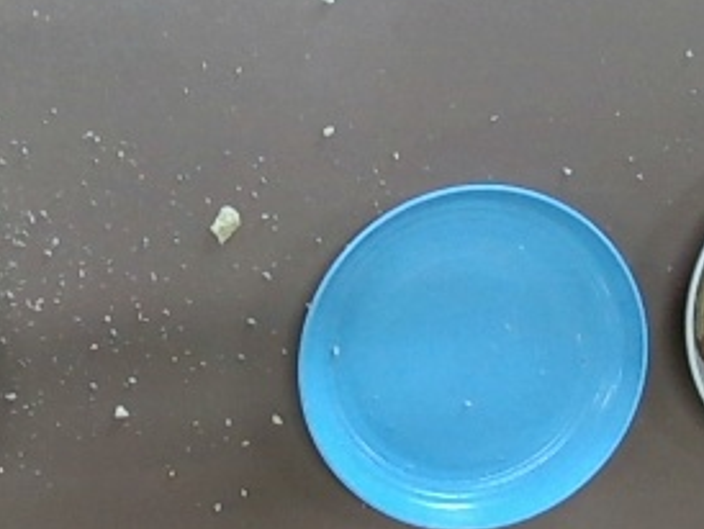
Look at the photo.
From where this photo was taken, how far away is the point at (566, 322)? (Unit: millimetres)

around 578 mm

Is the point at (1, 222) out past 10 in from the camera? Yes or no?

yes

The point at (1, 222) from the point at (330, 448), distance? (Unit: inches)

around 8.6 in

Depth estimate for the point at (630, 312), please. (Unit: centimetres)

around 57.1 cm

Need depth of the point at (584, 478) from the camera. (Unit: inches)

around 22.8 in

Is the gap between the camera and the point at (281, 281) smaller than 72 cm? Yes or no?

yes

